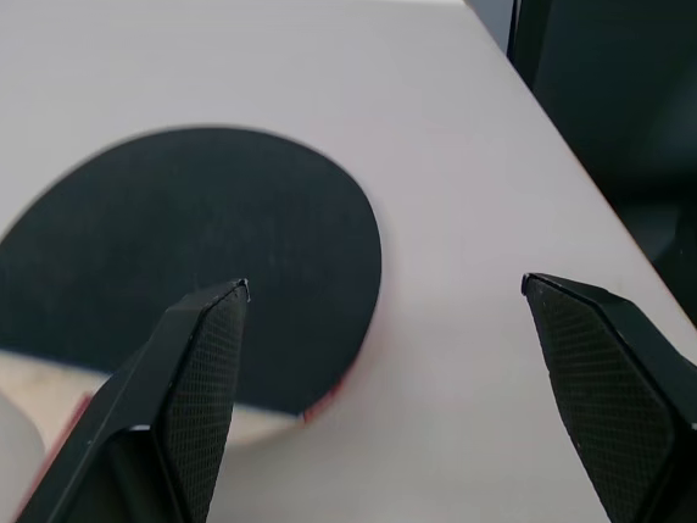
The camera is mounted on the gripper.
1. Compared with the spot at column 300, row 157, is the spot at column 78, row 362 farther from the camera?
No.
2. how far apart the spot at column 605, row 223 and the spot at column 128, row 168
Straight-line distance, the spot at column 605, row 223 to the spot at column 128, row 168: 9.9in.
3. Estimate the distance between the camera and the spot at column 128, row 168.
From where the picture was taken, the spot at column 128, row 168 is about 9.5in away.
